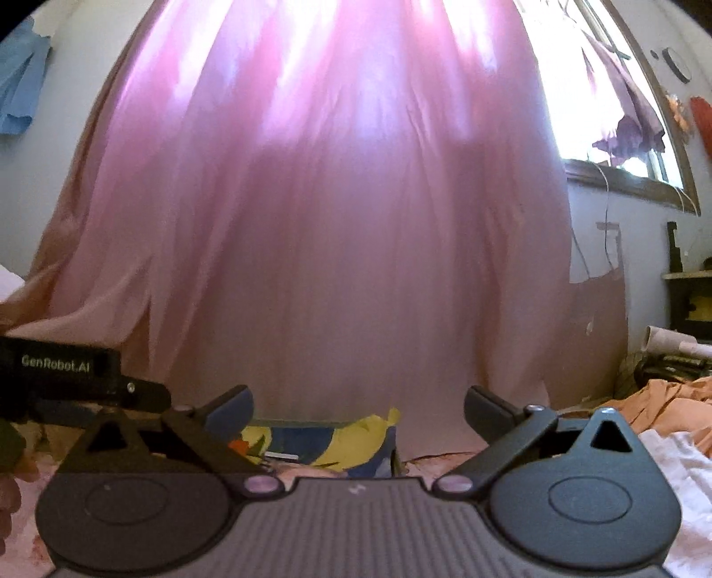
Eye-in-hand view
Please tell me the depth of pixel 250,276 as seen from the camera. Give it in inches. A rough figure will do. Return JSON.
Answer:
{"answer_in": 21}
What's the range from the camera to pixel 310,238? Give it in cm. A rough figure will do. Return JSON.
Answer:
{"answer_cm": 51}
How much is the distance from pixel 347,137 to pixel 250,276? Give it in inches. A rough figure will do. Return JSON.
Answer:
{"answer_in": 11}
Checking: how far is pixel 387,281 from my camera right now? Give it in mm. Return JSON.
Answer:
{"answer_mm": 521}
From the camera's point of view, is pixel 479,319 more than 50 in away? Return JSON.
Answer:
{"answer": false}
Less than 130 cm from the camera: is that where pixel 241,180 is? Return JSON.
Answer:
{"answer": true}
